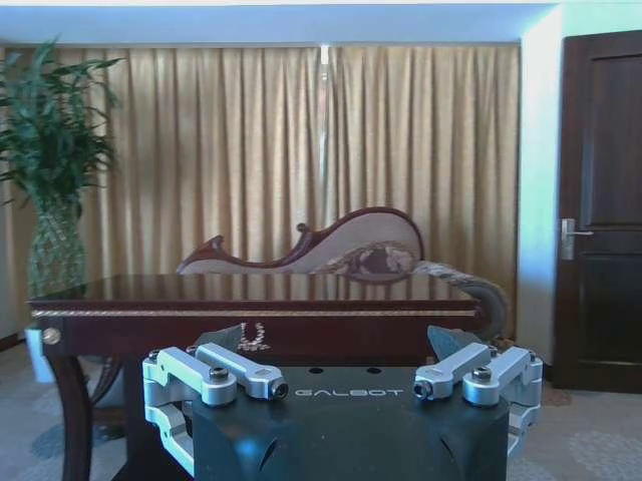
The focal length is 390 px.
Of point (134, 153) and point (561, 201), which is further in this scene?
point (134, 153)

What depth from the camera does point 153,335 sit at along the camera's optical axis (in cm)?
103.9

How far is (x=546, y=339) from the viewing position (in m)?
2.394

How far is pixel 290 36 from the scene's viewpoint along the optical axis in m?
2.719

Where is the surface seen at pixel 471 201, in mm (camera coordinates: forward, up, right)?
(3135, 331, 1244)

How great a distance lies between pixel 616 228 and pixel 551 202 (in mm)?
356

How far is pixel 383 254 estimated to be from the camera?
2.353m

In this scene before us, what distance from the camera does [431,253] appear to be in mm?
3193

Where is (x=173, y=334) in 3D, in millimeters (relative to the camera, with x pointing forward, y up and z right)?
(1038, -242, -381)

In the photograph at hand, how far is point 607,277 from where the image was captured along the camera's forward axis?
218.6 centimetres

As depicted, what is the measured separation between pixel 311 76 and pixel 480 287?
2145mm

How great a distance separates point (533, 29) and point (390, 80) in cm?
101.3

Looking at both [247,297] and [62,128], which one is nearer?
[247,297]

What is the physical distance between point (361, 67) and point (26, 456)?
3169mm

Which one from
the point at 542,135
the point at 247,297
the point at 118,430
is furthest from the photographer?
the point at 542,135

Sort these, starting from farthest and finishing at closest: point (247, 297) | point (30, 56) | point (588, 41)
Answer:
1. point (30, 56)
2. point (588, 41)
3. point (247, 297)

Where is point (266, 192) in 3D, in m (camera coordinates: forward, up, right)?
(3.162, 0.405, -0.403)

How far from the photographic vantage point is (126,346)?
41.14 inches

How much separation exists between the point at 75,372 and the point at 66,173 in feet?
5.848

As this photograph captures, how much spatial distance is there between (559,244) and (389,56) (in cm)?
190.7

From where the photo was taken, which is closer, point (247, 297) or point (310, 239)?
point (247, 297)

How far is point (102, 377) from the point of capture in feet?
5.706

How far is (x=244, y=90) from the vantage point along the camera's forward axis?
3.098 metres
